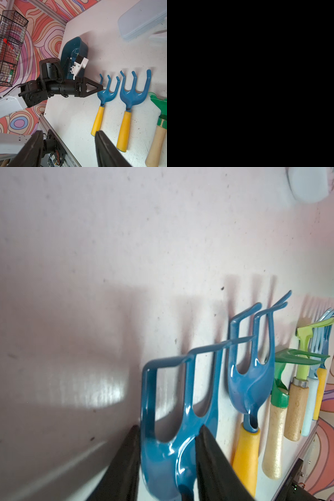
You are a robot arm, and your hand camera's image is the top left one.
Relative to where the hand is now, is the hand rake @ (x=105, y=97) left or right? right
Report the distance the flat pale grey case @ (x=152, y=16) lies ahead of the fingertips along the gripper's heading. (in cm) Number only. 25.0
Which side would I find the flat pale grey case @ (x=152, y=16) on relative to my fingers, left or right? right
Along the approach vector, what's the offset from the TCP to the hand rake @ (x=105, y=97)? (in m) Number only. 0.227
